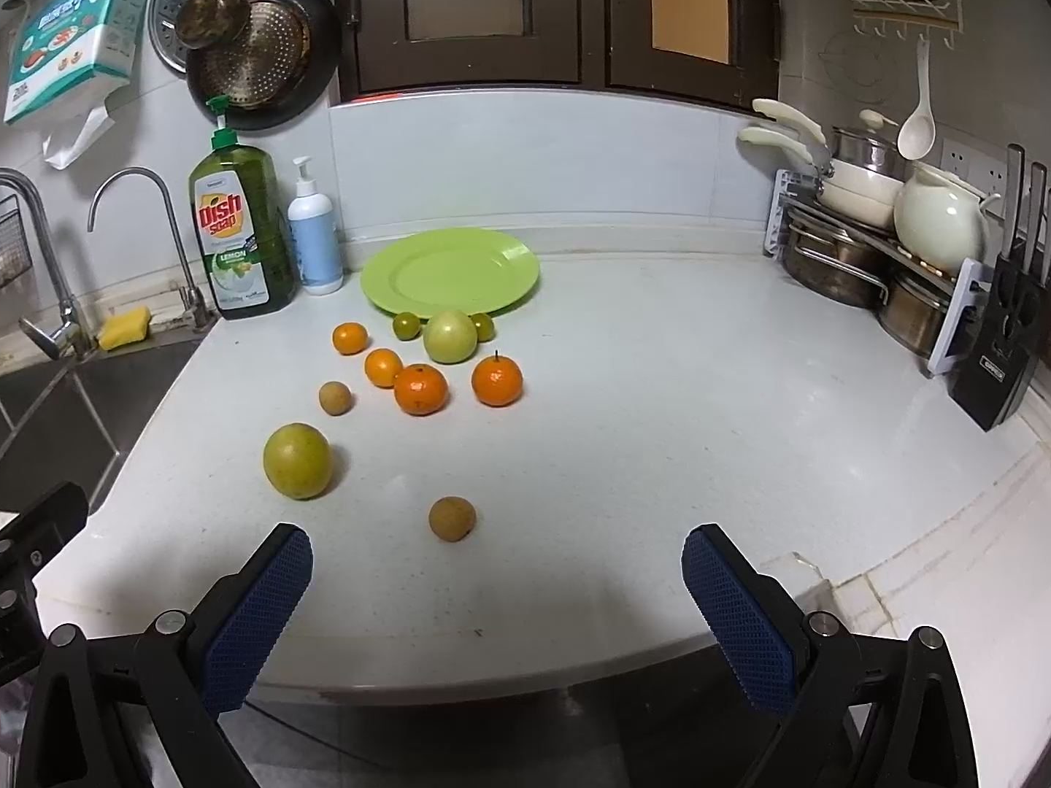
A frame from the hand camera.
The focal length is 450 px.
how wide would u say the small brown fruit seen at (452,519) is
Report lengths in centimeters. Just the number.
2.7
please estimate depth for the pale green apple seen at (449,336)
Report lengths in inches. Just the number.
15.6
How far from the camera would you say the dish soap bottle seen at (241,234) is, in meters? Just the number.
0.457
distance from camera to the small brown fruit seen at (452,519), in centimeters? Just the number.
25.1
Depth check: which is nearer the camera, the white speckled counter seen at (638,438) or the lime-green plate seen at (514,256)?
white speckled counter
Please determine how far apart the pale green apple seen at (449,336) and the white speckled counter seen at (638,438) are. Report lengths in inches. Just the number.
7.2
